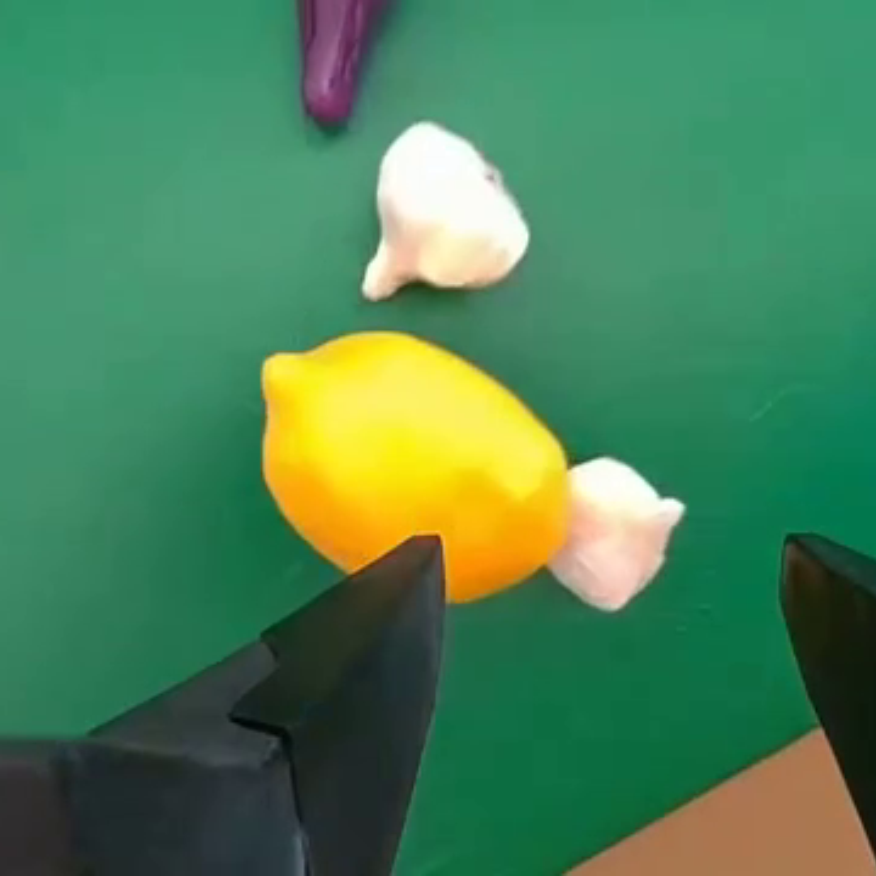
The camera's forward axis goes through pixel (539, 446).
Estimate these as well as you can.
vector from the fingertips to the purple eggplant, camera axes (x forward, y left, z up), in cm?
[5.9, 5.4, 10.3]
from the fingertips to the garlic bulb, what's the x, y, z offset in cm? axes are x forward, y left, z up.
[7.6, -0.7, -0.1]
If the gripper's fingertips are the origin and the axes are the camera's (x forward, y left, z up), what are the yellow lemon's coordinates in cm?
[4.1, 3.4, 1.6]
